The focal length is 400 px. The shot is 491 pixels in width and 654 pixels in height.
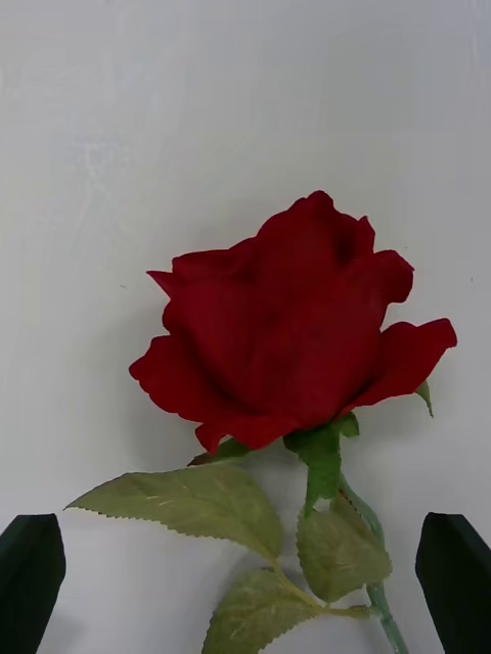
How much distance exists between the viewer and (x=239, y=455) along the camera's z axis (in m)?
0.15

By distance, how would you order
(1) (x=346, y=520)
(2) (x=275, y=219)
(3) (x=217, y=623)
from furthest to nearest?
(3) (x=217, y=623)
(1) (x=346, y=520)
(2) (x=275, y=219)

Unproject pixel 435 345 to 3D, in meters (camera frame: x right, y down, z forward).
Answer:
(0.053, 0.005, 0.111)

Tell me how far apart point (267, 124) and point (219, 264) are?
0.278 feet

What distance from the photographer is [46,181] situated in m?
0.16

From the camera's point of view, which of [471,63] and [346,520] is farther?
[471,63]

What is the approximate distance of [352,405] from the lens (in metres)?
0.11

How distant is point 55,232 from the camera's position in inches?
6.20

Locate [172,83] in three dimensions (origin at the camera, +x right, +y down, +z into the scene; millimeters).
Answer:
(-29, -99, 160)

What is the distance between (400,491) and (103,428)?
0.12 metres

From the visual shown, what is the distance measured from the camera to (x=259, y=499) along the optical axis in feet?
0.49

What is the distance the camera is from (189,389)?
0.380 feet

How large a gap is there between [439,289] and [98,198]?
14.1 centimetres

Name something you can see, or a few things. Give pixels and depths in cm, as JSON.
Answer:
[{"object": "red rose", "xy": [293, 326], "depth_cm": 9.9}]

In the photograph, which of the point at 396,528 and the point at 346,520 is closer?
the point at 346,520

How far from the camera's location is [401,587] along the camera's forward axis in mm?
159

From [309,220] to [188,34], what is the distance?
0.387ft

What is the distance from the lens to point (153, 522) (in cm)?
15.6
